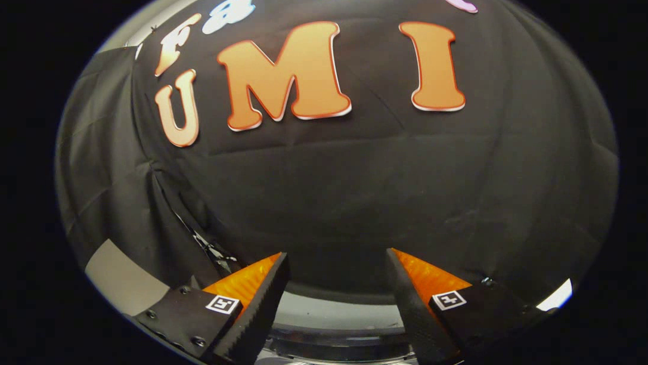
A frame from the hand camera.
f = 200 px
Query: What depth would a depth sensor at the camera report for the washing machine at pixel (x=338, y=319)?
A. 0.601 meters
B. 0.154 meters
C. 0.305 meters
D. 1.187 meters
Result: D
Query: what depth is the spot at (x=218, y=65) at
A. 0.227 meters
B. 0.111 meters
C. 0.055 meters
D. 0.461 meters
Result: D
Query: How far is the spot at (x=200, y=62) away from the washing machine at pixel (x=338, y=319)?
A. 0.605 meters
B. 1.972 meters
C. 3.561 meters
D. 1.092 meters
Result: B
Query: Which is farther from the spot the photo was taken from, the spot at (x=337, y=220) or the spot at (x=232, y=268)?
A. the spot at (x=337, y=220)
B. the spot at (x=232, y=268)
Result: B
